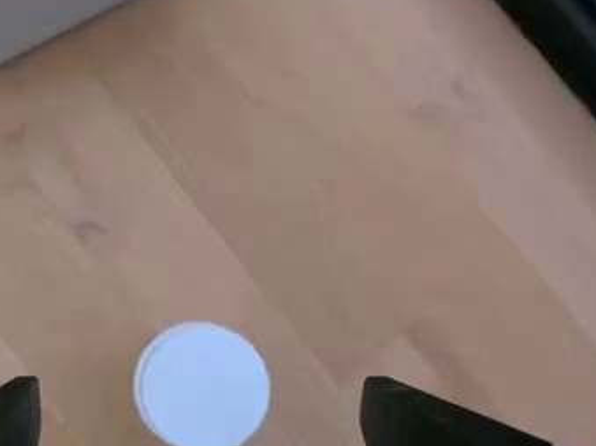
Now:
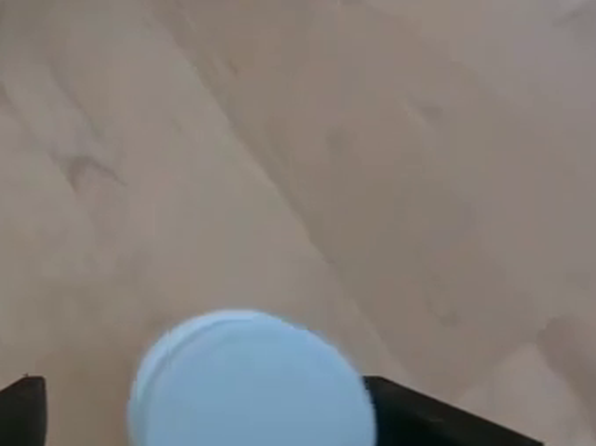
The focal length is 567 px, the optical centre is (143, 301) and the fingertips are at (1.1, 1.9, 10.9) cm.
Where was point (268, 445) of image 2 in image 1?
[206, 393]
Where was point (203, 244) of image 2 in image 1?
[173, 278]
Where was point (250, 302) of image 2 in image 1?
[208, 317]
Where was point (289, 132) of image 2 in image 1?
[228, 199]
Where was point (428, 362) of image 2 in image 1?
[332, 352]
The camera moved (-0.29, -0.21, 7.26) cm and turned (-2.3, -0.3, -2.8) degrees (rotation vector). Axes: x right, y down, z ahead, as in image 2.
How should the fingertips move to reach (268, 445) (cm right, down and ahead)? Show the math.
Match in image 1: (206, 393)
Lens distortion: small
Corrected for the turn = (206, 393) rotated by (2.3, 0.3, 2.8) degrees = (205, 373)
Shift in y = 373 - 445 = -72 px
Pixels from centre = 373 - 301 = 72 px
Depth = (focal length * move down - pixels from centre * move ahead) / shift = (567 * (-0.21) - 72 * 7.26) / (-72) = (-119.07 - 522.72) / (-72) = -641.79 / (-72) = 8.9 cm
Right of the camera = (x - centre x) * depth / focal length = (268 - 143) * 8.9 / 567 = 2.0 cm
Down from the camera = (y - centre y) * depth / focal length = (445 - 301) * 8.9 / 567 = 2.3 cm
From the fingertips = (right, down, depth) - fingertips = (2.0, 2.3, 8.9) - (1.1, 1.9, 10.9) = (0.9, 0.4, -2.0) cm
Would the fingertips close on that exact spot? yes
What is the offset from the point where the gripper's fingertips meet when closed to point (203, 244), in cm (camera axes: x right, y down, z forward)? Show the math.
Match in image 1: (173, 278)
Lens distortion: small
Corrected for the turn = (173, 278) rotated by (2.3, 0.3, 2.8) degrees = (178, 257)
Shift in x = 178 - 203 = -25 px
Pixels from centre = 178 - 143 = 35 px
Depth = (focal length * move right - pixels from centre * move ahead) / shift = (567 * (-0.29) - 35 * 7.26) / (-25) = (-164.43 - 254.1) / (-25) = -418.53 / (-25) = 16.7 cm
Right of the camera = (x - centre x) * depth / focal length = (203 - 143) * 16.7 / 567 = 1.8 cm
Down from the camera = (y - centre y) * depth / focal length = (244 - 301) * 16.7 / 567 = -1.7 cm
From the fingertips = (right, down, depth) - fingertips = (1.8, -1.7, 16.7) - (1.1, 1.9, 10.9) = (0.7, -3.6, 5.8) cm
Would the fingertips close on that exact spot? no
